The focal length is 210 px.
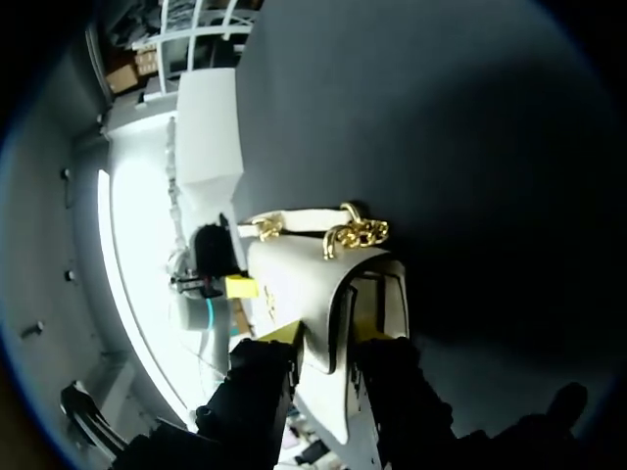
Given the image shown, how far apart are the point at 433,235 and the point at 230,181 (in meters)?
0.457

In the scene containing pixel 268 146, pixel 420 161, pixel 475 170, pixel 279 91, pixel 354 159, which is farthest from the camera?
pixel 268 146

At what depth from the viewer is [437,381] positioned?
0.093 m

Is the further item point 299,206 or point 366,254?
point 299,206

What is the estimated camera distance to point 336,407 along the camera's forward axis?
9.6cm

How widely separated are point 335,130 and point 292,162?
7.6cm

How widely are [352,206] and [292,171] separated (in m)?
0.098

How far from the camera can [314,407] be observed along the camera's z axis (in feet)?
0.411

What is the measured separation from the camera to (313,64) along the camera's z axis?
0.123 meters

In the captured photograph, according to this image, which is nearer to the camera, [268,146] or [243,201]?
[268,146]

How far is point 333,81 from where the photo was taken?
113 mm

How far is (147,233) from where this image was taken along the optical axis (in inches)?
63.40

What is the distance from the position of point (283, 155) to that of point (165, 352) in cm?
248.3

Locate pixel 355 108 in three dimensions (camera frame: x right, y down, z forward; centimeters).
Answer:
(1.9, -8.1, 10.6)

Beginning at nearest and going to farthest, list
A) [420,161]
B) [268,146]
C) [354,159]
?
[420,161]
[354,159]
[268,146]

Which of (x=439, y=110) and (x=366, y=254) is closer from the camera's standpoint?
(x=439, y=110)

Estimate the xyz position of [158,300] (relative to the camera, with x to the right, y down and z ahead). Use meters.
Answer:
(-1.679, 0.580, 1.556)

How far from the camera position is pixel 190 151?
12.97 inches

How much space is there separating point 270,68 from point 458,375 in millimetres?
348

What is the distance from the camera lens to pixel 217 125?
0.353m

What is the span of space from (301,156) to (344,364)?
0.543ft

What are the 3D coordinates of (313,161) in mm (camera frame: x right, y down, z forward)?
(-9, -67, 160)

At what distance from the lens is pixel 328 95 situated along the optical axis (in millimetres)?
122
